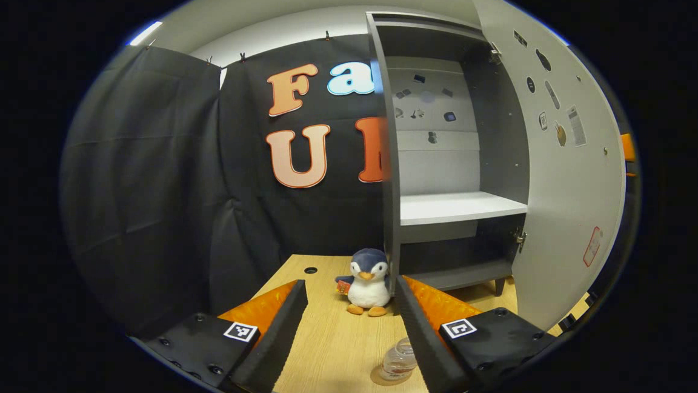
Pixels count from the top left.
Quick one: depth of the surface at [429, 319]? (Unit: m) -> around 0.082 m
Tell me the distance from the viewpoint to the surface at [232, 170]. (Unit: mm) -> around 855 mm
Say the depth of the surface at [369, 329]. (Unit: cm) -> around 40.4 cm
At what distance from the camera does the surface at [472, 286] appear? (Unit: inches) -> around 19.1 in
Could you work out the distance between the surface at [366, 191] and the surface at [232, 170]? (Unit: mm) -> around 685 mm
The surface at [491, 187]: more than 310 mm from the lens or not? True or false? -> true
